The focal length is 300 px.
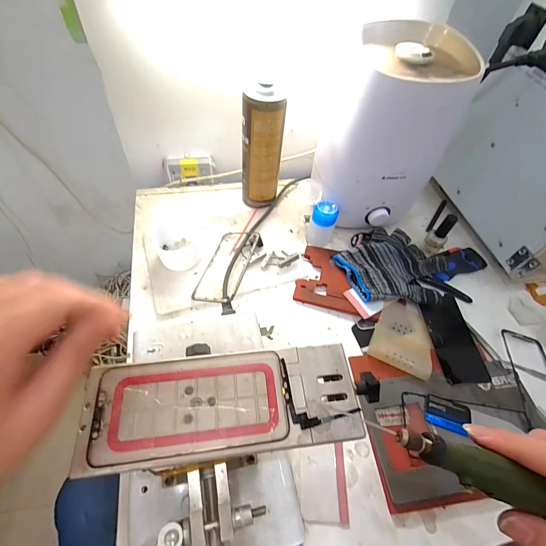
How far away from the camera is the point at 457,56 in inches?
15.51

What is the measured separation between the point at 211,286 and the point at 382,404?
10.98 inches

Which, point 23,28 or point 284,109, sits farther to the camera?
point 23,28

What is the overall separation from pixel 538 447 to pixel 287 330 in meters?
0.29

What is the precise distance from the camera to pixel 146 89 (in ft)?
1.58

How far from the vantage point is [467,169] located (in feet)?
1.78

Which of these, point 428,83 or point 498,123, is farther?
point 498,123

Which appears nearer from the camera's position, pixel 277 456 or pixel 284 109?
pixel 277 456

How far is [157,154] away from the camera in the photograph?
555 mm

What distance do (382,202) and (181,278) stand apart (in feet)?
1.11

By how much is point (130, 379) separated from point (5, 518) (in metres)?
0.98

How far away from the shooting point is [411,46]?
38.0 cm

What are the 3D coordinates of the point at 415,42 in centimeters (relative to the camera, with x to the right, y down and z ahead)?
(17.9, -28.8, 38.0)

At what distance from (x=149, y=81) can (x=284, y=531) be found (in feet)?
1.95

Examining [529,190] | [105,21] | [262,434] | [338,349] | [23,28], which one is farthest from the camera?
[23,28]

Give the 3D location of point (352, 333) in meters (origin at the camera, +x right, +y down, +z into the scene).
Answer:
(0.114, 0.087, 0.438)

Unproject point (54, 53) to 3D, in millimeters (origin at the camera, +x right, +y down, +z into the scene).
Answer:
(-402, -404, 560)

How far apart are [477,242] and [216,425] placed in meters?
0.55

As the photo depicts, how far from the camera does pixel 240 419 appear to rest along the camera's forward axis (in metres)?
0.23

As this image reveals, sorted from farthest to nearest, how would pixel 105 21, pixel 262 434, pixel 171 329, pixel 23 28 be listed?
1. pixel 23 28
2. pixel 105 21
3. pixel 171 329
4. pixel 262 434

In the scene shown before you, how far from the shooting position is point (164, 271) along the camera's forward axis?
18.37 inches

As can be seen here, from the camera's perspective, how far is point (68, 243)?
877 mm

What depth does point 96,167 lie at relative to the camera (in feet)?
2.40
